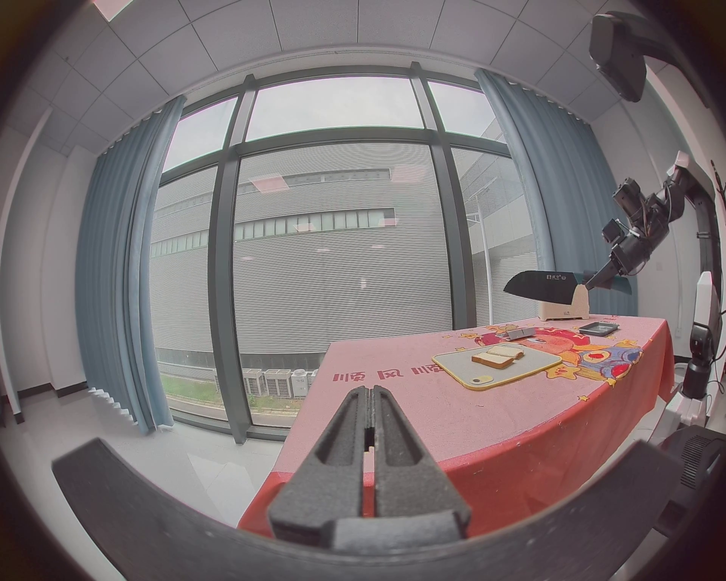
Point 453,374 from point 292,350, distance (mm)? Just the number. 1042
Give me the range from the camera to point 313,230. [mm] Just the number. 1174
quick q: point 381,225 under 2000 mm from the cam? Yes.
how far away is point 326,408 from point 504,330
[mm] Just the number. 714
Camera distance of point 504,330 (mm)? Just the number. 657
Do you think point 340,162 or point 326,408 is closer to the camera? point 326,408
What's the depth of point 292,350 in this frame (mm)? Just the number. 1163
